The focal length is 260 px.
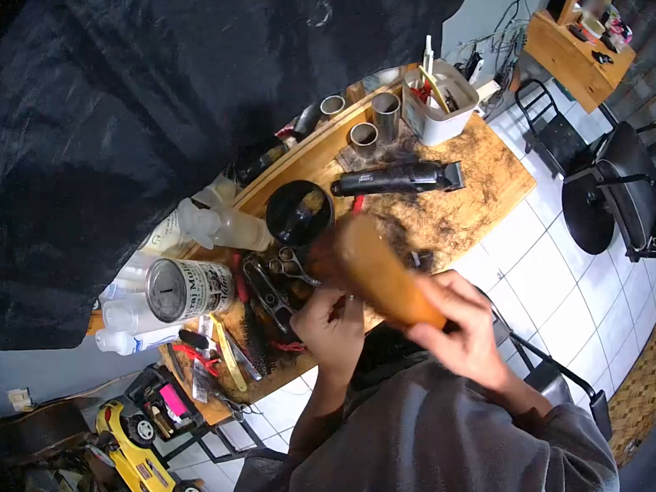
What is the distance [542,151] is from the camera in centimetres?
101.9

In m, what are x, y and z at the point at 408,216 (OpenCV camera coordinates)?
(0.121, -0.045, 0.377)

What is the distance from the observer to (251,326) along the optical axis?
1.305 feet

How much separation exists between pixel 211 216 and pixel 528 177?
48.7cm

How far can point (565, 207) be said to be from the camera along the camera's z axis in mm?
1005

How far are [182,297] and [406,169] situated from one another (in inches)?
13.67

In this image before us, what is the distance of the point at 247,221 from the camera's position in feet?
1.21

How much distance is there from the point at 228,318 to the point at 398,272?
1.103 feet

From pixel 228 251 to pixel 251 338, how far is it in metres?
0.15

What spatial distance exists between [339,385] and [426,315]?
133 millimetres

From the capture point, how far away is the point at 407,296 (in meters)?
0.20

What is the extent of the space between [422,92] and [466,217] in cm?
19.7

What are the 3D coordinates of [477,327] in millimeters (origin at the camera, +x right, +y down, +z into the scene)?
(131, 72, 196)

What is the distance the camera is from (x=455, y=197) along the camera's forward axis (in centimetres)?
36.5

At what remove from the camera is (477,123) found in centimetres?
36.4

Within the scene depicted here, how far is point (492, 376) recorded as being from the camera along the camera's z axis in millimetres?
206

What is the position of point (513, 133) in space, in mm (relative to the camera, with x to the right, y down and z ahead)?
(1060, -659, 1125)

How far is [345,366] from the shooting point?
254mm
